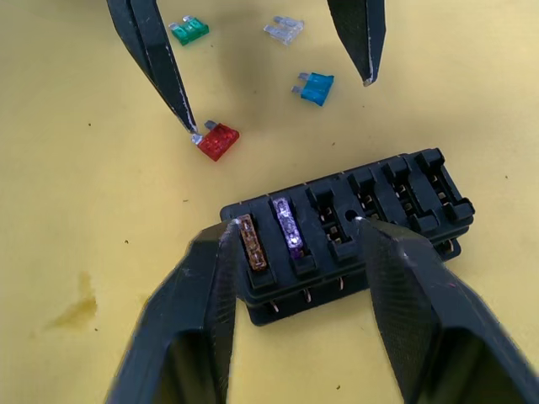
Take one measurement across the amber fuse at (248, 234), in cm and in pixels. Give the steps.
Physical size ≈ 2.2 cm
Edges: (242, 215), (260, 270)
Apparent size = √((260 - 242)² + (270 - 215)²) = 58 px
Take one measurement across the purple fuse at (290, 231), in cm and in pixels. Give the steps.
Physical size ≈ 2.3 cm
Edges: (278, 199), (300, 256)
Apparent size = √((300 - 278)² + (256 - 199)²) = 61 px
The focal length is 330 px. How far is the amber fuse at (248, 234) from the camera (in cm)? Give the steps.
Depth = focal length × physical size / apparent size = 330 × 2.2 / 58 = 12.5 cm
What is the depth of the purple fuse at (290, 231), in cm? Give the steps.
Depth = focal length × physical size / apparent size = 330 × 2.3 / 61 = 12.4 cm
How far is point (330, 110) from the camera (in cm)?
17.5
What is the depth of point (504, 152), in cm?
16.8
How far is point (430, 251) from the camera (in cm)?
7.1
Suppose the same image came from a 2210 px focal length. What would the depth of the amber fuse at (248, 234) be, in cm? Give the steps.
Depth = focal length × physical size / apparent size = 2210 × 2.2 / 58 = 83.8 cm
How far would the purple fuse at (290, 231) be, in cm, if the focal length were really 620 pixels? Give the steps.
Depth = focal length × physical size / apparent size = 620 × 2.3 / 61 = 23.4 cm
